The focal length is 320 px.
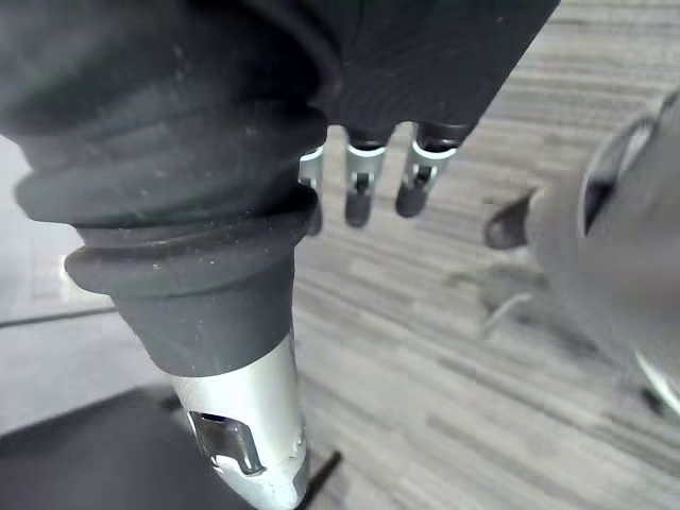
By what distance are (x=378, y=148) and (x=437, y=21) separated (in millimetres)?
61

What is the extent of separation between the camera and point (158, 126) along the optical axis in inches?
1.59

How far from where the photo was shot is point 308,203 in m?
0.066

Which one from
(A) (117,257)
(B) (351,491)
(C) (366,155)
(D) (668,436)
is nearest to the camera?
(A) (117,257)

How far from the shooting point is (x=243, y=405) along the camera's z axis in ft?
0.230

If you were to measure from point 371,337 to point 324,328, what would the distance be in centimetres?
12.2

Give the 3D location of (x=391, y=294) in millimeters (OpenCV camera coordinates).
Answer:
(128, 57, 682)

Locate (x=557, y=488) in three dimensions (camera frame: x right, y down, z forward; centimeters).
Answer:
(39.3, 38.3, 55.3)

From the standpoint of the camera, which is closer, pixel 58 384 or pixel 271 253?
pixel 271 253

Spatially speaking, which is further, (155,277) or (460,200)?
(460,200)

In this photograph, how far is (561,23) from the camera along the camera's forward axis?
496mm

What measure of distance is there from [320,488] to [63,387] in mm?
563

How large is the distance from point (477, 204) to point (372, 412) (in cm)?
49.2

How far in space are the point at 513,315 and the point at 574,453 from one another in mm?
248

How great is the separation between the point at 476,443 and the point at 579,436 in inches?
6.63

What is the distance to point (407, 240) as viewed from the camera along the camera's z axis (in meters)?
0.656

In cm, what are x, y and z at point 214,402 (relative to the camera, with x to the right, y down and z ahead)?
(-2.5, 2.9, 6.8)

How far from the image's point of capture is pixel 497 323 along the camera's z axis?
0.583 m

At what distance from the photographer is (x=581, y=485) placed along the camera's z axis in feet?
1.752

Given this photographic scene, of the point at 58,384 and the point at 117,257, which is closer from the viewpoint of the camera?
the point at 117,257

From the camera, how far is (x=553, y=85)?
510 mm

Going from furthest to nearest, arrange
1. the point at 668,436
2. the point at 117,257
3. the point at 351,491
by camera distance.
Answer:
the point at 351,491 > the point at 668,436 > the point at 117,257

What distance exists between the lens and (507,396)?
1.915 feet
